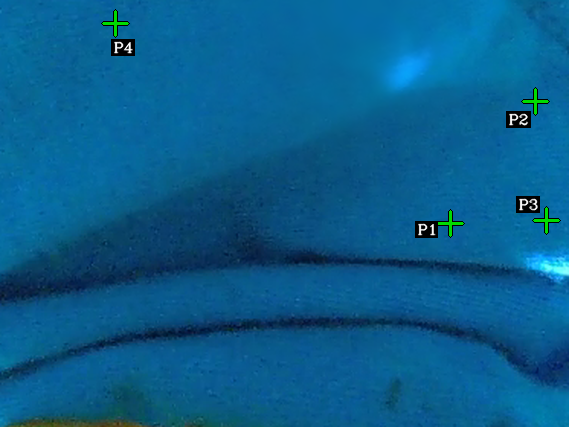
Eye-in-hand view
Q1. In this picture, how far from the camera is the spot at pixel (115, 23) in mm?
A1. Somewhere near 67mm.

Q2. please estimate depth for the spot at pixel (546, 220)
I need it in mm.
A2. 74mm, roughly.

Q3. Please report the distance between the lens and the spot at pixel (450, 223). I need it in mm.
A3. 73mm, roughly.

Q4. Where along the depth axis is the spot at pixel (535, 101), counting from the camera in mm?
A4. 75mm or so.

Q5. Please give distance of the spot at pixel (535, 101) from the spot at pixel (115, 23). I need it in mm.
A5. approx 51mm

